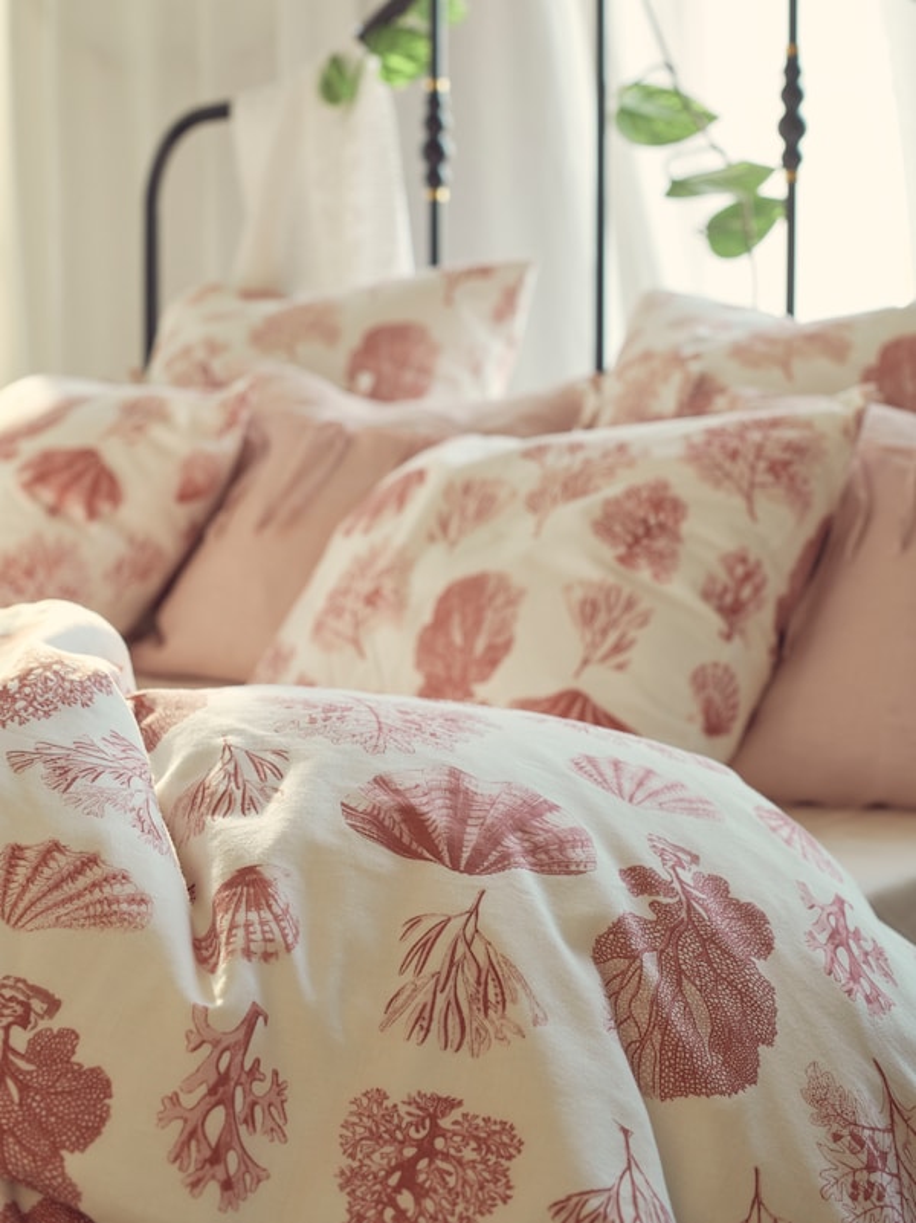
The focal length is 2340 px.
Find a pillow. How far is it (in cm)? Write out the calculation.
Location: (579, 573)
Opposite edges: (281, 632), (826, 518)
Size in pixels = sqrt((826 - 281)**2 + (632 - 518)**2) = 557 px
Physical size ~ 56.2 cm
Depth = focal length * physical size / size in pixels = 2340 * 56.2 / 557 = 236.1 cm
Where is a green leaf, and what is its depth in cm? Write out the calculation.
Location: (658, 115)
Opposite edges: (617, 110), (713, 119)
Size in pixels = sqrt((713 - 617)**2 + (119 - 110)**2) = 96 px
Physical size ~ 14.6 cm
Depth = focal length * physical size / size in pixels = 2340 * 14.6 / 96 = 355.9 cm
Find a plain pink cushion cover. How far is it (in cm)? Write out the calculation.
Location: (306, 509)
Opposite edges: (132, 651), (585, 385)
Size in pixels = sqrt((585 - 132)**2 + (651 - 385)**2) = 525 px
Physical size ~ 67.0 cm
Depth = focal length * physical size / size in pixels = 2340 * 67.0 / 525 = 298.6 cm
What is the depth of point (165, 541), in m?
3.03
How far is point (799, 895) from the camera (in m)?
1.69
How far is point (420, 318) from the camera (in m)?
3.40
